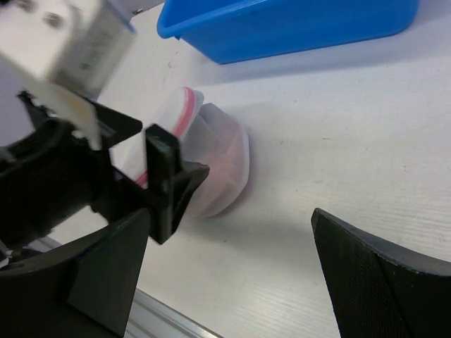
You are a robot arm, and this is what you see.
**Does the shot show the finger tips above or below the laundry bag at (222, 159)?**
below

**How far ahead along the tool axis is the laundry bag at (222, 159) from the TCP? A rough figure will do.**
6 inches

